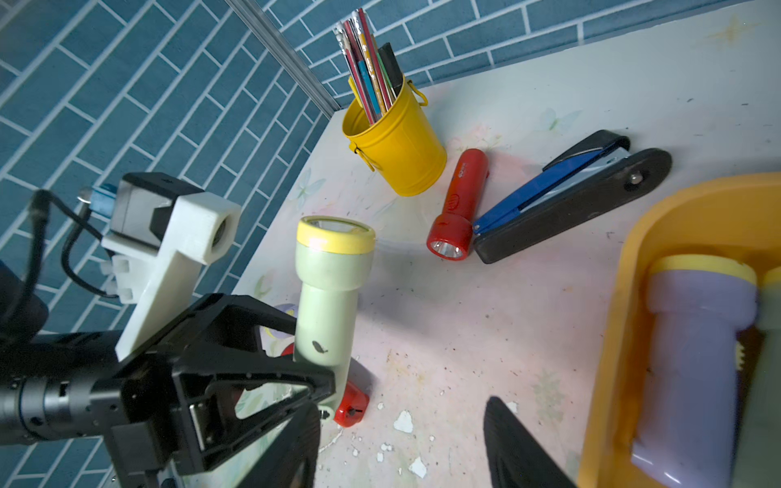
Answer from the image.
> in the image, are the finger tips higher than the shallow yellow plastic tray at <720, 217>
No.
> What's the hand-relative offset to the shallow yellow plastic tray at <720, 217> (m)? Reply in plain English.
0.187 metres to the right, 0.034 metres up and 0.089 metres forward to reach the shallow yellow plastic tray.
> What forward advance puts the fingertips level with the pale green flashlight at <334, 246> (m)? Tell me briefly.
Around 0.083 metres forward.
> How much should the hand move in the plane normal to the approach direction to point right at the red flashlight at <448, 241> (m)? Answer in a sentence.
To center the red flashlight at <448, 241> on the tool axis, the gripper moves 0.054 metres to the right and 0.027 metres down.
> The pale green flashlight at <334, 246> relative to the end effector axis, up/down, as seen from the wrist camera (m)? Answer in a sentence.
Moving 0.018 metres up aligns it.
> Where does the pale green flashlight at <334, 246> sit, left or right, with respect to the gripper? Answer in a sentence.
The answer is left.
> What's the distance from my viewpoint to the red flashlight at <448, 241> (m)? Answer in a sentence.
That's 0.279 metres.
